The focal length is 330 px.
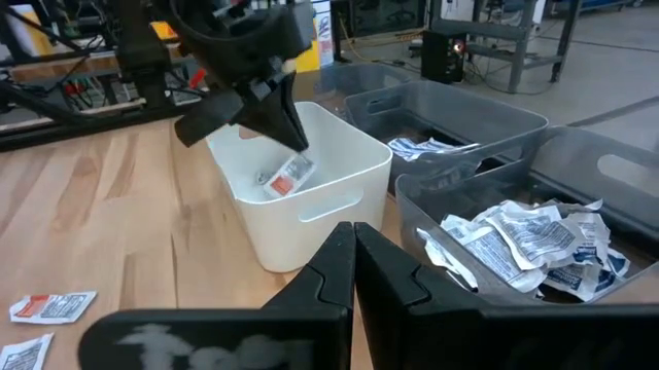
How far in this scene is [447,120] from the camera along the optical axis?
1.448ft

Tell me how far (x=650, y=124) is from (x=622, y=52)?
2.214 meters

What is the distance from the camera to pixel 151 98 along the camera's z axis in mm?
647

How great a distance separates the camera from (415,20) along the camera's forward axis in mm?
5112

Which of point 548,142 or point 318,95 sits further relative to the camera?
point 318,95

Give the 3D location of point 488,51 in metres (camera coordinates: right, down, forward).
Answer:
(1.685, -1.371, 3.479)

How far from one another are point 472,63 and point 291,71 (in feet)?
13.889

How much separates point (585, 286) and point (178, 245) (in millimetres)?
338

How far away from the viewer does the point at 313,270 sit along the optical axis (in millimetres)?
71

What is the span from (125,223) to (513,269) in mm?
374

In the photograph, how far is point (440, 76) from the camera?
11.728 ft

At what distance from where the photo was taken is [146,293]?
27.6 cm

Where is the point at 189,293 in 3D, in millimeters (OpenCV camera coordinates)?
(-113, 91, 273)

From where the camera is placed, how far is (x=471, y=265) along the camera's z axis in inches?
7.17

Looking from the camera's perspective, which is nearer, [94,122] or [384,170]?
[384,170]

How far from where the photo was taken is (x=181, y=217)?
366 mm

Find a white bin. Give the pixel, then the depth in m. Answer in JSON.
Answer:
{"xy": [309, 206], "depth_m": 0.251}
